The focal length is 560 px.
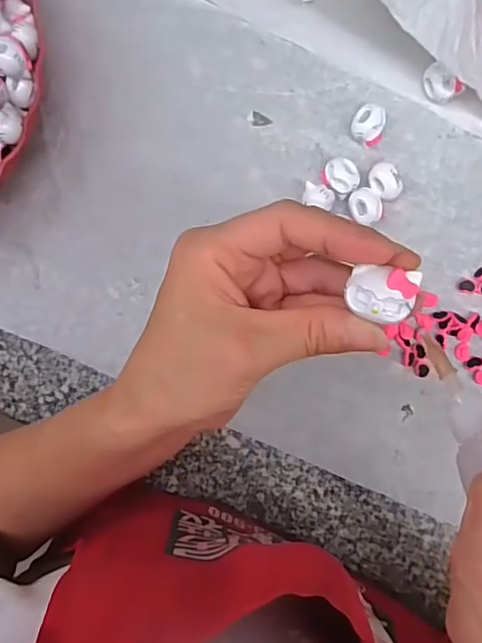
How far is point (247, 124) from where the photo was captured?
1.339ft

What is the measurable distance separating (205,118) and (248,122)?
3.1 centimetres

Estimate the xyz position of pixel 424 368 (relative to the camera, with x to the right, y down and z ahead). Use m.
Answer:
(0.128, 0.033, 0.387)

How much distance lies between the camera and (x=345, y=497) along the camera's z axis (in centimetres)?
39.3

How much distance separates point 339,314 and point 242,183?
217mm

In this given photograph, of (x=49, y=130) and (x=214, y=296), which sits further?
(x=49, y=130)

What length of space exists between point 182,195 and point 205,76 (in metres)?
0.087

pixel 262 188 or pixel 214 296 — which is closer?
pixel 214 296

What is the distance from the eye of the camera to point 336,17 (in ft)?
1.326

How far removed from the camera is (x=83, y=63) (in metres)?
0.419

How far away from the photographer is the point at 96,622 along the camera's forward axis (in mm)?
202

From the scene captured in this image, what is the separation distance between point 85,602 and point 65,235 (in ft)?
0.899

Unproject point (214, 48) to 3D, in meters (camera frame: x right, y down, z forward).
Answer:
(-0.019, -0.194, 0.412)

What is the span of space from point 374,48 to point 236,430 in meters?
0.287

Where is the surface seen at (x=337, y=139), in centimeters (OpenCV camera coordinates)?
(6.9, -12.8, 40.5)

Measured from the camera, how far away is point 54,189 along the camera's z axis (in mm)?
417

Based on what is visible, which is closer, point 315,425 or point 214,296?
point 214,296

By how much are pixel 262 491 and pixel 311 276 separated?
0.698ft

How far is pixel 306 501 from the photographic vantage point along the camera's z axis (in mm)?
394

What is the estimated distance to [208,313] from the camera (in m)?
0.213

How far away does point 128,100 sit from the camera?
1.354ft
